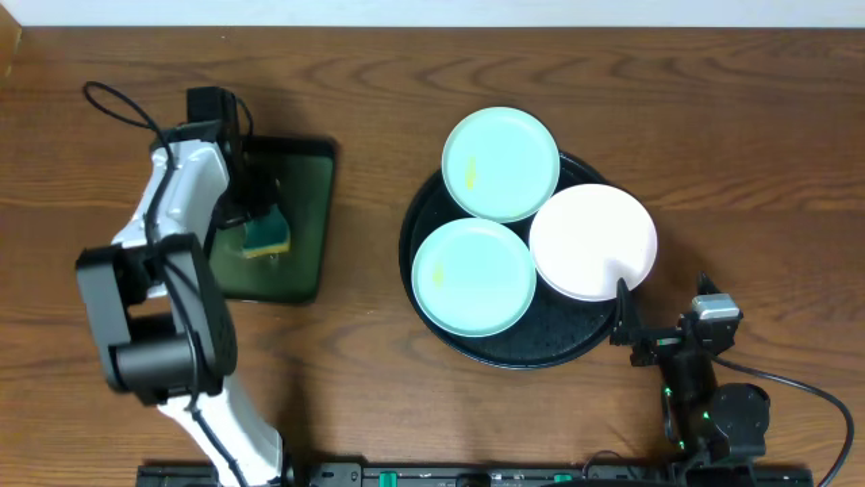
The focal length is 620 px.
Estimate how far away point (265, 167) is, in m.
0.846
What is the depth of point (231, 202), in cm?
78.9
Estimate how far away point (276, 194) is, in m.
0.838
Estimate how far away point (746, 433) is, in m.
0.580
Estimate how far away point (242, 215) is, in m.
0.832
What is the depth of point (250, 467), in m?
0.640
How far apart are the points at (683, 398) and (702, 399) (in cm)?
5.8
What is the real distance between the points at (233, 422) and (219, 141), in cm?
28.9
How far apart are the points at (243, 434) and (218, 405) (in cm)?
7.0
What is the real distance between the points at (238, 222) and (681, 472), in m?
0.624
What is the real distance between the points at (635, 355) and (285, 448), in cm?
42.2
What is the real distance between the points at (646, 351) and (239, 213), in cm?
54.4
